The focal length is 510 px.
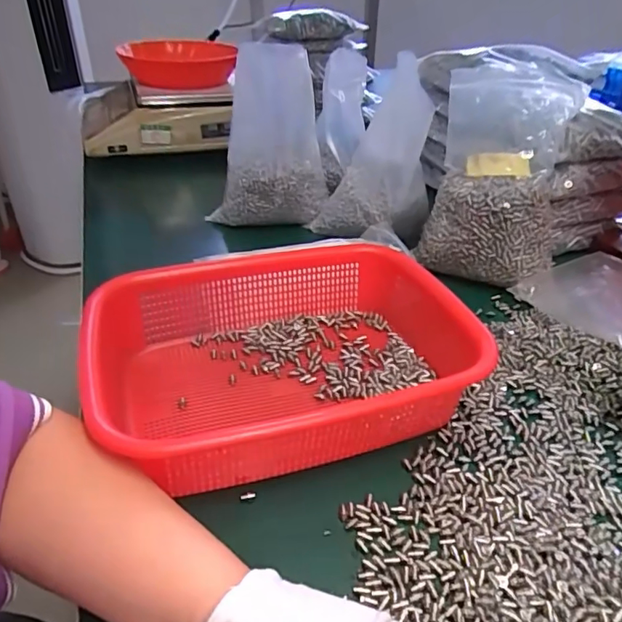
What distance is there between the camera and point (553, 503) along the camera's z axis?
13.60 inches

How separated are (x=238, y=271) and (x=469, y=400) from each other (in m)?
0.23

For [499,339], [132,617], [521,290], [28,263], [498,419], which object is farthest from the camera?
[28,263]

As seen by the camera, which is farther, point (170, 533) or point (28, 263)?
point (28, 263)

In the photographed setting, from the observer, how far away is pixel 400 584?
0.30m

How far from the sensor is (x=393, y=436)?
0.38m

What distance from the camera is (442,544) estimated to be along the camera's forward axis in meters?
0.32

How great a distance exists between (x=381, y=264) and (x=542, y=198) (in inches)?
7.43

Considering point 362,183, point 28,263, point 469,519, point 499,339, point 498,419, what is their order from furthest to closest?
point 28,263 → point 362,183 → point 499,339 → point 498,419 → point 469,519

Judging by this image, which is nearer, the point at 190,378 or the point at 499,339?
the point at 190,378

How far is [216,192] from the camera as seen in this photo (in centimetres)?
93.5

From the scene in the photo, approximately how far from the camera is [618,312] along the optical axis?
1.611ft

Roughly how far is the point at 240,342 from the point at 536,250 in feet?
1.07

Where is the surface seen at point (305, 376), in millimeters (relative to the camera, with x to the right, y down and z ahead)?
(-5, 57, 445)

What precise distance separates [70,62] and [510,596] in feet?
8.22

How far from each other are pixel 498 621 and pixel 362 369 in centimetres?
21.6

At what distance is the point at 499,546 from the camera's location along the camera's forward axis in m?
0.32

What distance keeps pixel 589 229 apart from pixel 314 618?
23.50 inches

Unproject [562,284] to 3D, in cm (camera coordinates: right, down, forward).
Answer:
(27.0, -2.8, 55.0)

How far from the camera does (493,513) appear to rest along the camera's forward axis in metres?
0.34

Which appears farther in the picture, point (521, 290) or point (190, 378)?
point (521, 290)

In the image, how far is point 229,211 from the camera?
2.300 ft

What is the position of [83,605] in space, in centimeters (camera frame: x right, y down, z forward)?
(-11.7, 15.2, 26.4)
